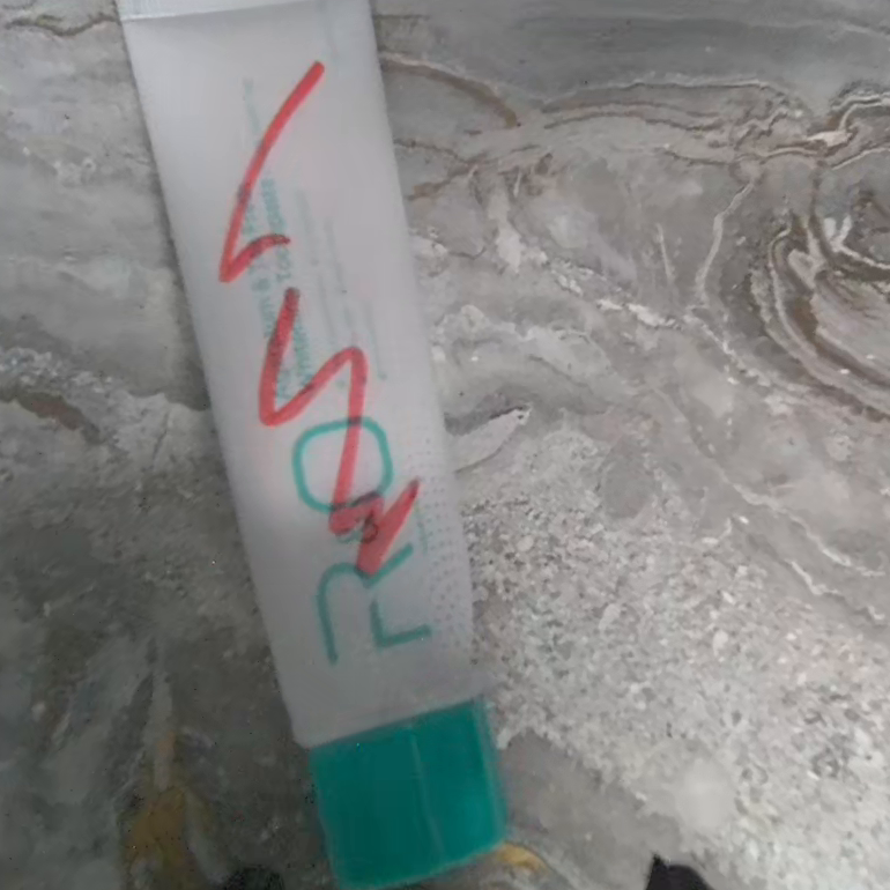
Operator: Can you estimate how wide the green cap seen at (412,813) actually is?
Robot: Looks like 2.9cm.
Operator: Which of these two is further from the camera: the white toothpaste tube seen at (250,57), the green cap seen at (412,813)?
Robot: The white toothpaste tube.
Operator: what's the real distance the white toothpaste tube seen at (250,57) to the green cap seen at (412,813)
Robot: 13.9cm
